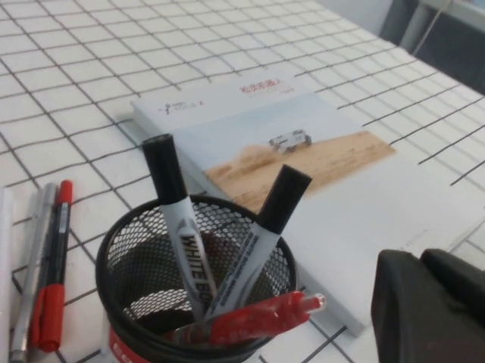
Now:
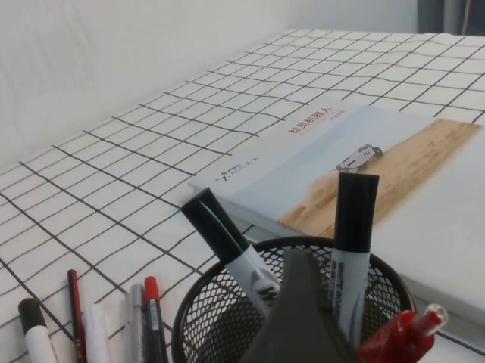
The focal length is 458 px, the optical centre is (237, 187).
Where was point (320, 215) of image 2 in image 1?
[242, 179]
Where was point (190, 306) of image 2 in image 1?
[120, 230]
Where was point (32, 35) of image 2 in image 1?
out of view
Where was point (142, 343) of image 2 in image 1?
[46, 238]
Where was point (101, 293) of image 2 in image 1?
[14, 179]
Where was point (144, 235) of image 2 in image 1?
[71, 136]
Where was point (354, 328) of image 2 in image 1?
[246, 289]
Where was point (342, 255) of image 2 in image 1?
[260, 230]
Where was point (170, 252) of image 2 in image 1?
[93, 162]
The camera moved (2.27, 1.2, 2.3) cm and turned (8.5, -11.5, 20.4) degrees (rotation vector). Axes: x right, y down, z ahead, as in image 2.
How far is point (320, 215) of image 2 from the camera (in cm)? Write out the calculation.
In image 1: (242, 179)
Lens distortion: small
With the camera's turn undone = (242, 179) rotated by (-8.5, 11.5, -20.4) degrees = (343, 229)
Parallax in x = 343 - 320 = 23 px
Pixels from centre = 343 - 237 = 106 px
Depth = (focal length · move right - pixels from centre · move ahead) / parallax = (458 · 2.27 - 106 · 2.3) / 23 = (1039.66 - 243.8) / 23 = 795.86 / 23 = 34.6 cm
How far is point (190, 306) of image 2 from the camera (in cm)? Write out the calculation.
In image 1: (120, 230)
Lens distortion: small
With the camera's turn undone = (120, 230) rotated by (-8.5, 11.5, -20.4) degrees = (245, 319)
Parallax in x = 245 - 190 = 55 px
Pixels from centre = 245 - 237 = 8 px
Depth = (focal length · move right - pixels from centre · move ahead) / parallax = (458 · 2.27 - 8 · 2.3) / 55 = (1039.66 - 18.4) / 55 = 1021.26 / 55 = 18.6 cm
